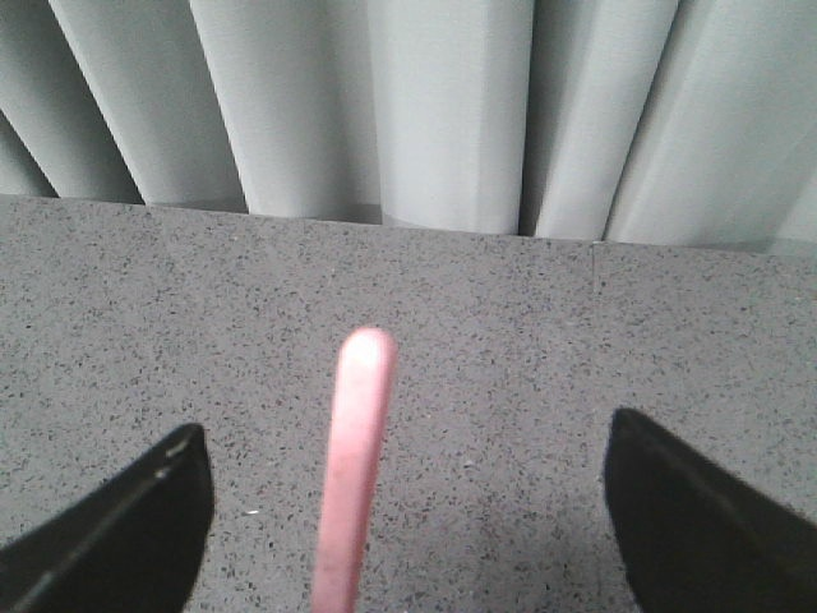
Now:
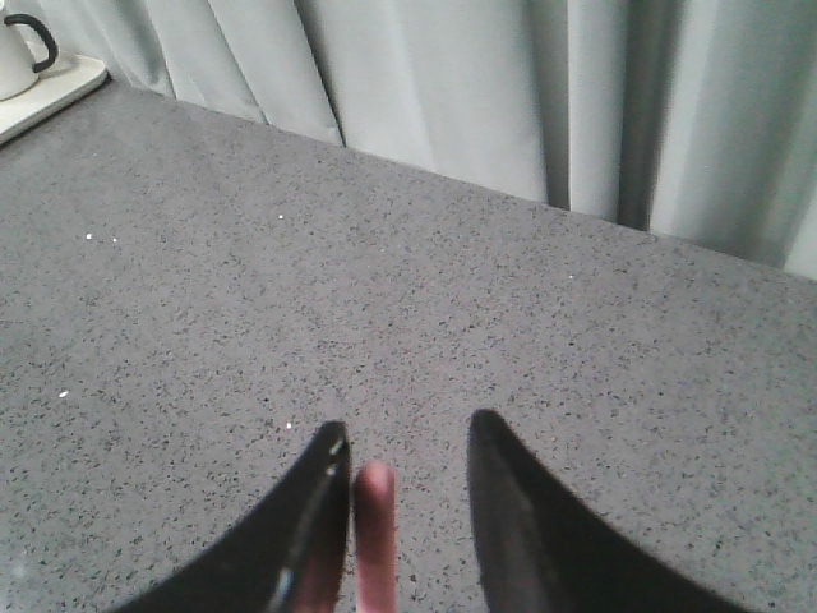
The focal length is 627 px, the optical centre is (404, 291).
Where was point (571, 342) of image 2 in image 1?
[28, 324]
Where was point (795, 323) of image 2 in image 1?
[236, 256]
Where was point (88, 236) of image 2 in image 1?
out of view
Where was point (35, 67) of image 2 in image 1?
out of view
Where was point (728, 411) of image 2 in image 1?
[162, 347]
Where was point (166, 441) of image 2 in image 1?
out of view
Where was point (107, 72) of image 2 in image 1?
out of view
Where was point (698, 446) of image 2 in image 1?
[130, 385]
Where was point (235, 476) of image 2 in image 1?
out of view
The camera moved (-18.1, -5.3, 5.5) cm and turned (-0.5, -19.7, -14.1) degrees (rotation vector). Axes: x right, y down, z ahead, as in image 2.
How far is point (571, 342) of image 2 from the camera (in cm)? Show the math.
In image 1: (28, 324)
Lens distortion: small
Without the rotation = (28, 324) rotated by (0.5, 19.7, 14.1) degrees = (281, 258)
Disparity in x = 281 - 571 = -290 px
Pixels from centre = 281 - 404 = -123 px
Depth = (focal length * move right - pixels from centre * move ahead) / disparity = (627 * (-18.1) - (-123) * 5.5) / (-290) = (-11348.7 - (-676.5)) / (-290) = -10672.2 / (-290) = 36.8 cm
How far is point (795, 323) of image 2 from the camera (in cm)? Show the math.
In image 1: (236, 256)
Lens distortion: small
Without the rotation = (236, 256) rotated by (0.5, 19.7, 14.1) degrees = (467, 239)
Disparity in x = 467 - 795 = -328 px
Pixels from centre = 467 - 404 = 63 px
Depth = (focal length * move right - pixels from centre * move ahead) / disparity = (627 * (-18.1) - 63 * 5.5) / (-328) = (-11348.7 - 346.5) / (-328) = -11695.2 / (-328) = 35.7 cm
